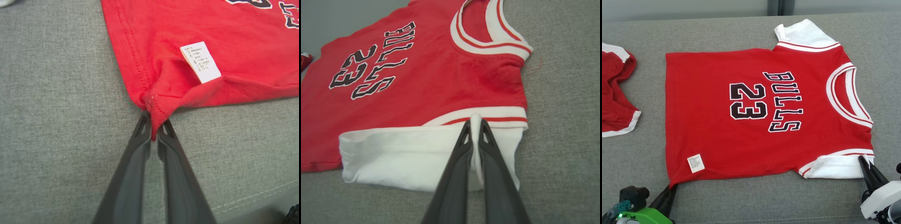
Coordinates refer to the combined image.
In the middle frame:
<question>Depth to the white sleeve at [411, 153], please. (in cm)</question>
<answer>I'd say 12.7 centimeters.</answer>
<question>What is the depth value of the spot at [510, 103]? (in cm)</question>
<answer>Roughly 10.8 centimeters.</answer>
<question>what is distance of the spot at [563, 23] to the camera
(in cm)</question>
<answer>It's roughly 12.9 centimeters from the lens.</answer>
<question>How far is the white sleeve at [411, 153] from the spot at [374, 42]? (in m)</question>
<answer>They're about 0.226 meters apart.</answer>
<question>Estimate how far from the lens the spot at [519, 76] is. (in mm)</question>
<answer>The spot at [519, 76] sits about 113 millimeters away.</answer>
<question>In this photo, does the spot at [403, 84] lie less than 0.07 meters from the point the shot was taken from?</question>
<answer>Nope</answer>
